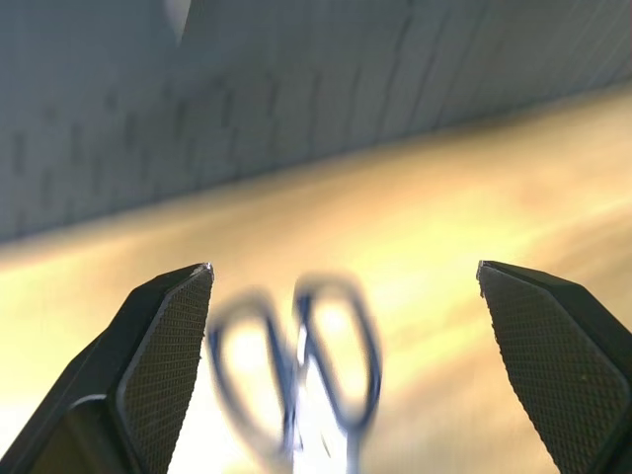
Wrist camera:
**Taking 8 centimetres as the threshold, is pixel <423, 402> beyond it from the camera? (Y/N)**
Y

**Taking 40 centimetres as the threshold, is pixel <28, 206> beyond it from the camera? (Y/N)**
N

**Taking 10 centimetres as the threshold, is pixel <129, 22> beyond it from the camera? (Y/N)**
Y

**Taking 10 centimetres as the threshold, is pixel <424, 248> beyond it from the camera? (Y/N)**
Y

**Taking 33 centimetres as the threshold, is pixel <197, 138> beyond it from the camera? (Y/N)**
N

**Taking 10 centimetres as the threshold, is pixel <360, 32> beyond it from the camera? (Y/N)**
Y

**Pixel <553, 32>: less than 40 centimetres from camera? (Y/N)**
Y

